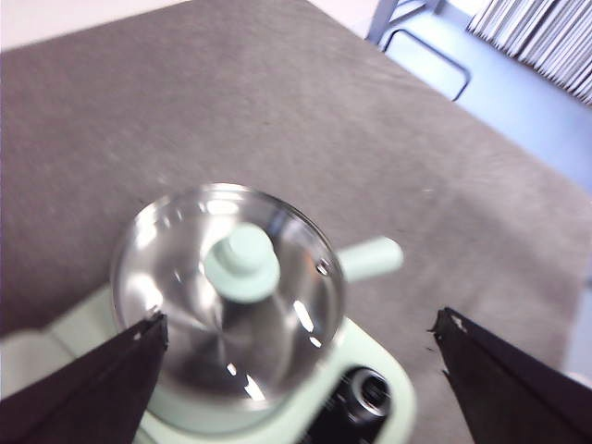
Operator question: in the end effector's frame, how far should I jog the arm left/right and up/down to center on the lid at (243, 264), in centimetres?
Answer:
Left by 3.7 centimeters, down by 4.2 centimeters.
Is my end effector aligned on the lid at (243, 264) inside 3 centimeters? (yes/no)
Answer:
No.
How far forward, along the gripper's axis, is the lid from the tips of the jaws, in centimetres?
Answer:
12.5 centimeters.
